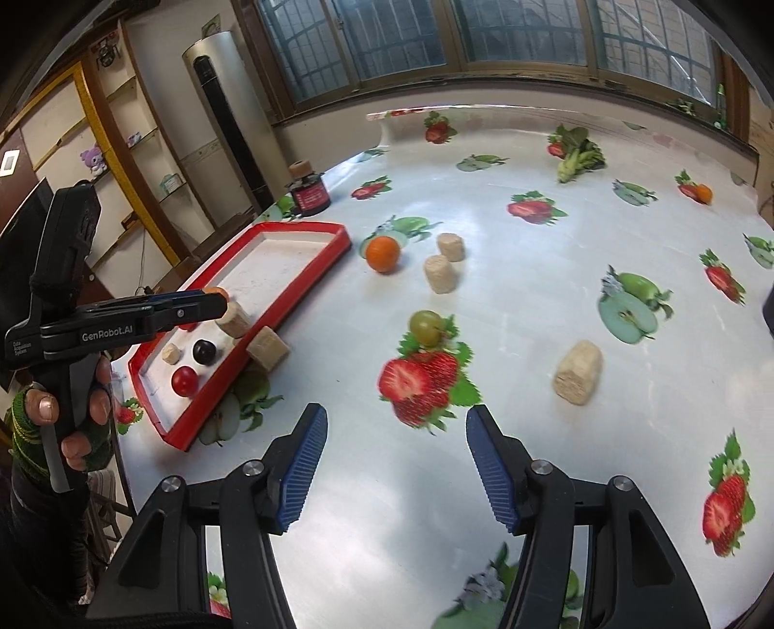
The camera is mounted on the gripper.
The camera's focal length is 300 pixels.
Prompt: Answer up or down. In the frame, which way is the beige cylindrical chunk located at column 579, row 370 from the small orange fruit located at column 382, row 252?
Response: Down.

Prompt: left or right: which way must the beige cylindrical chunk shift to be centred horizontally in the frame?
Response: Left.

Prompt: Is the grape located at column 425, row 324 positioned on the right or on the left of the beige cylindrical chunk, as seen in the image?
Response: Left.

Prompt: What horizontal direction, left or right, takes the small orange fruit located at column 382, row 252 to the beige cylindrical chunk in this picture?
Response: Right.

Prompt: Can you confirm whether the small orange fruit located at column 382, row 252 is wider than 0.05 m?
Response: No.

Prompt: Which way across the photo must the green fruit located at column 627, row 317 be dragged so that it reaches the grape? Answer right or left.
Response: Left.

